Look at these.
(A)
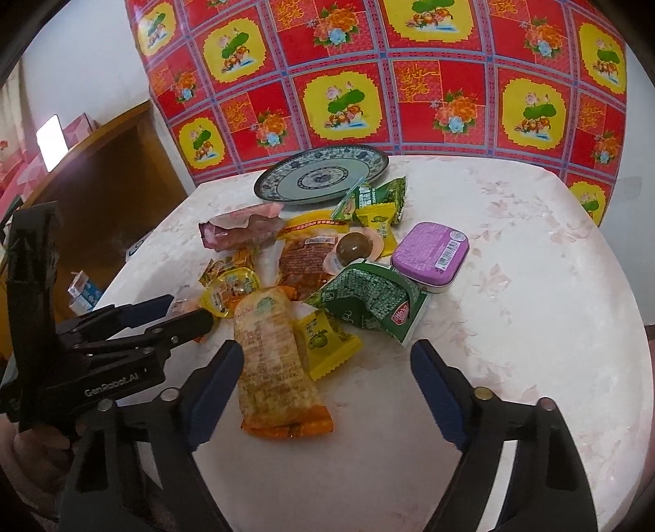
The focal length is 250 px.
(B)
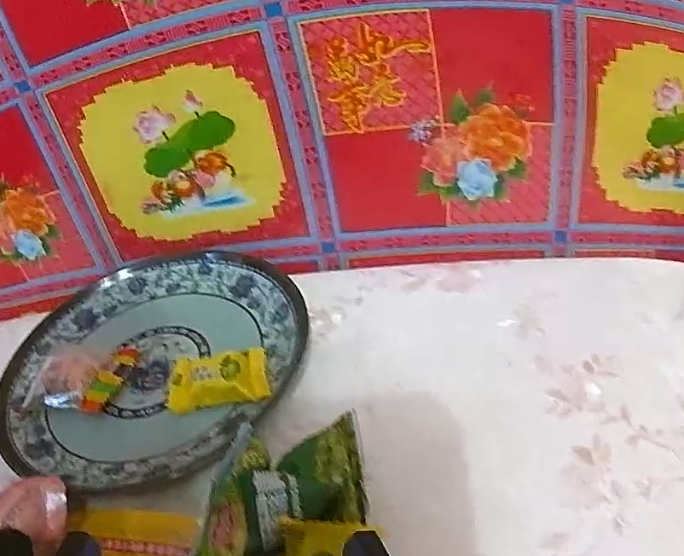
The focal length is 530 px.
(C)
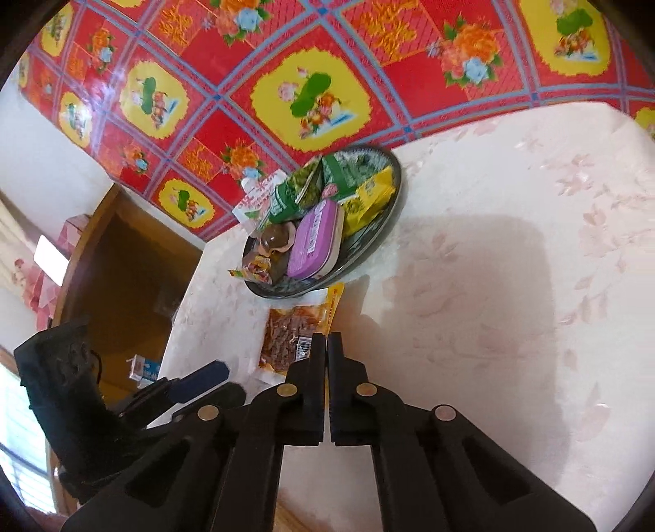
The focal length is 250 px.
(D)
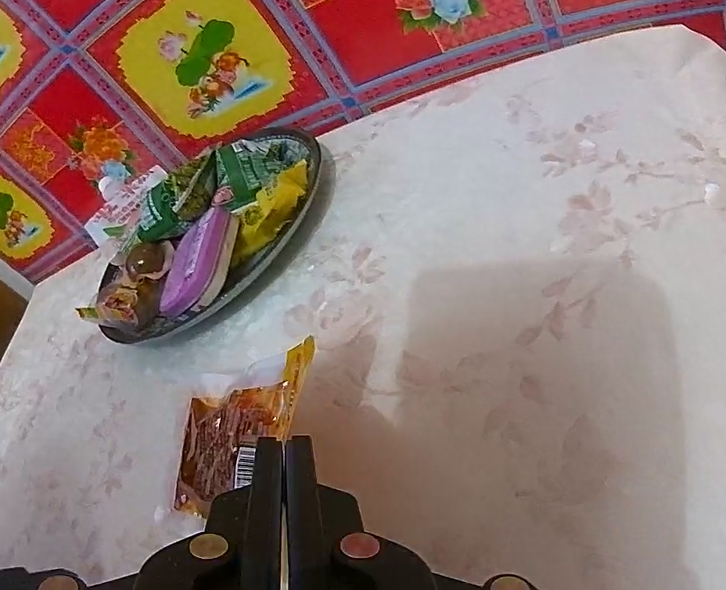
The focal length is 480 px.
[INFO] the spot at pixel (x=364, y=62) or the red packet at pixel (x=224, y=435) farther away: The spot at pixel (x=364, y=62)
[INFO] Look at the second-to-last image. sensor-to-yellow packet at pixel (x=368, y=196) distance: 156mm
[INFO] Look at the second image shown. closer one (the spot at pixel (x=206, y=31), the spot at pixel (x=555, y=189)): The spot at pixel (x=206, y=31)
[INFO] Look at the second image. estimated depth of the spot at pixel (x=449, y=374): 236mm
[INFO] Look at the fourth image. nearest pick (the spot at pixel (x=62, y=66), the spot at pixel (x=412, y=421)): The spot at pixel (x=412, y=421)
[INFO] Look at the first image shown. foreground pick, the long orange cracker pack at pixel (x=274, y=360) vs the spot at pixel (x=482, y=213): The long orange cracker pack at pixel (x=274, y=360)
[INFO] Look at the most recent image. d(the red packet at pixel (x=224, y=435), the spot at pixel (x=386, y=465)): 58mm
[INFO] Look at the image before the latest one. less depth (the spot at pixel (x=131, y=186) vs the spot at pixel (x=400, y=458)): The spot at pixel (x=400, y=458)
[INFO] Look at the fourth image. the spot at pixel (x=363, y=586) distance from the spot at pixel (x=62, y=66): 374mm
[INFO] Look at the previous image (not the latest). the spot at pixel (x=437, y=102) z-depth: 181mm
